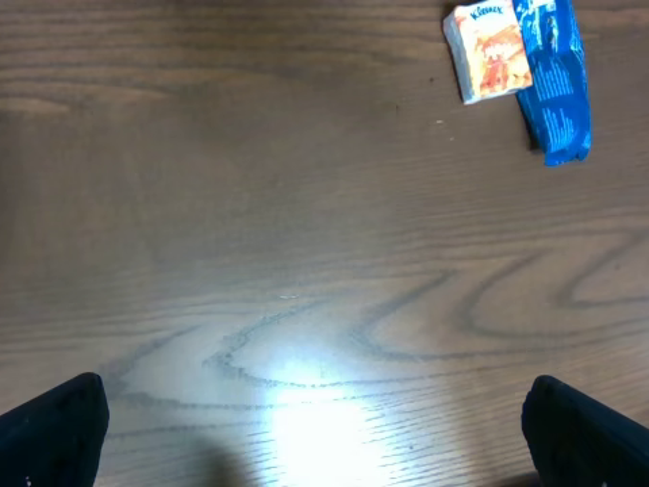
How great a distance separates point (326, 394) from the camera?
0.365m

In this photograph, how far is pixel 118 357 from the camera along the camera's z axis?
0.338 meters

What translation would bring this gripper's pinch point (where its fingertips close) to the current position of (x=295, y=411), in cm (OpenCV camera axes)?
(-2.1, 10.5, 26.6)

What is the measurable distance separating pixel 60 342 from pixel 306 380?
7.67 inches

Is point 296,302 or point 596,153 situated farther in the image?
point 596,153

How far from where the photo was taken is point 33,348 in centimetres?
32.8

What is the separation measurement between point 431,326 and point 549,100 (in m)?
0.209

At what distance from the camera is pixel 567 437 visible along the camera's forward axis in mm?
80

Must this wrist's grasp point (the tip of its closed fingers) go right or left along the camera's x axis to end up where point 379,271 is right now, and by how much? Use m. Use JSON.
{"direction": "right", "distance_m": 0.049}

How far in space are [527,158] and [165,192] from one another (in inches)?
12.09

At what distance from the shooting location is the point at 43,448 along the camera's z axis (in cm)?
7.3

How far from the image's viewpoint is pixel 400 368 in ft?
1.229

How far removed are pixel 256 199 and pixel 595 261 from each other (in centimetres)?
30.8

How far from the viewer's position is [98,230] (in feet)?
1.092

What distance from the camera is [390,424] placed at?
1.229 feet

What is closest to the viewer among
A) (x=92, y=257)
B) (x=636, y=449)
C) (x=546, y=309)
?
(x=636, y=449)

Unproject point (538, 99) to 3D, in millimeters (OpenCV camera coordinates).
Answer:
(175, -118, 362)

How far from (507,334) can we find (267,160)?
256mm

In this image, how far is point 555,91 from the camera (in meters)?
0.360

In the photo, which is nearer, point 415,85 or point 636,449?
point 636,449

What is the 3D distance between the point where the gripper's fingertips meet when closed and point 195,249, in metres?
0.270

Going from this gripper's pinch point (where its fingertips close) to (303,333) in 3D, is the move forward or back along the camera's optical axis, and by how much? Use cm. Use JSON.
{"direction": "forward", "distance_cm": 26.5}

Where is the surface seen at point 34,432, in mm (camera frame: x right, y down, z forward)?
(-48, 31, 71)

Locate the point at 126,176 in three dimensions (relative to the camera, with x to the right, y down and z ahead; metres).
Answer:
(-0.153, -0.052, 0.335)

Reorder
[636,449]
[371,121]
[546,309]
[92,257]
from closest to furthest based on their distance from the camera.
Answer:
[636,449] → [92,257] → [371,121] → [546,309]

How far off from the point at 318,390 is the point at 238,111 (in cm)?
23.5

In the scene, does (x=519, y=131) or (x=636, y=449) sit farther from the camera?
(x=519, y=131)
